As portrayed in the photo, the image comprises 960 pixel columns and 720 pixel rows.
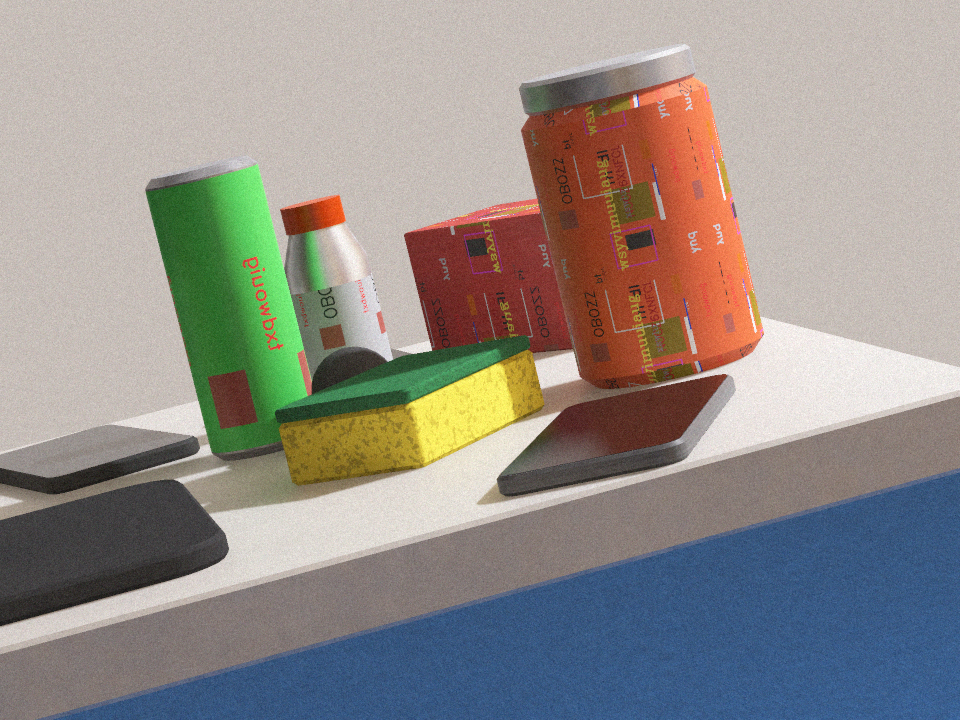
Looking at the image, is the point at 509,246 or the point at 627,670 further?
the point at 627,670

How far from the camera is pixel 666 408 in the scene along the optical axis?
127.8 centimetres

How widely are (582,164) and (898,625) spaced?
320.3 cm

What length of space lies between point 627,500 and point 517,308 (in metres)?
0.448

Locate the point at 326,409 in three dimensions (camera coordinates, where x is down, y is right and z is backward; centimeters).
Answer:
(2.1, -6.4, -134.9)

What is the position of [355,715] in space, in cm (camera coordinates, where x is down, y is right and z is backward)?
(52.3, -18.3, -478.8)

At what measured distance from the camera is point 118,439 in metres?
1.614

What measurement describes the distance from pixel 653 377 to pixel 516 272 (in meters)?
0.220

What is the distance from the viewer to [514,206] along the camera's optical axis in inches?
65.98

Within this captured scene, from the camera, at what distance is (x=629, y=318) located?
1.408 m

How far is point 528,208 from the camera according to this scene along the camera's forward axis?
5.382 feet

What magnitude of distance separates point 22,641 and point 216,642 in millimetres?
69

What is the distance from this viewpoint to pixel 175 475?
4.900ft

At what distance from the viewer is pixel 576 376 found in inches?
59.03

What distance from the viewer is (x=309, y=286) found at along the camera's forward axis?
1.572m

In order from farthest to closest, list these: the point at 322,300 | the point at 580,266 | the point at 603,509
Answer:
the point at 322,300 > the point at 580,266 > the point at 603,509

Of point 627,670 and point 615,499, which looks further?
point 627,670
